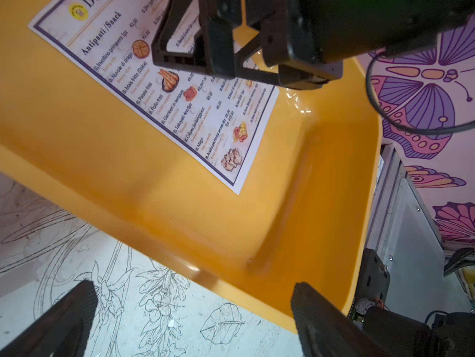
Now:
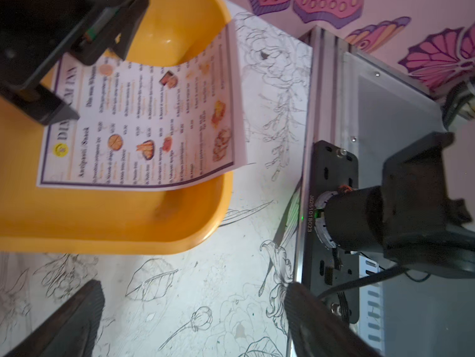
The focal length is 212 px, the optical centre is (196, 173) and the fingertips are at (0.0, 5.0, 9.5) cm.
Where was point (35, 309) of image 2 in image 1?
[125, 314]
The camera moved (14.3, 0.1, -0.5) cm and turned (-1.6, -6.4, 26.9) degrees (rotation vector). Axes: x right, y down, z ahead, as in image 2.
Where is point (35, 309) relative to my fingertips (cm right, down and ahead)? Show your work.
Match in image 1: (125, 314)
Lens distortion: small
Without the rotation = (125, 314) rotated by (1.6, 6.4, -26.9) degrees = (218, 315)
Shift in x = 218 - 35 = 183 px
Pixels from centre = 218 - 196 = 22 px
Depth = (focal length × move right - pixels from centre × move ahead) / shift = (212 × 14.3 - 22 × (-0.5)) / 183 = (3031.6 - (-11)) / 183 = 3042.6 / 183 = 16.6 cm
Right of the camera ≈ -12.6 cm
Down from the camera ≈ 10.0 cm
Offset = (right, down, depth) - fingertips = (-12.6, 10.0, 16.6) - (0.0, 5.0, 9.5) = (-12.6, 5.0, 7.1) cm
Would closing now pinch that exact spot? no
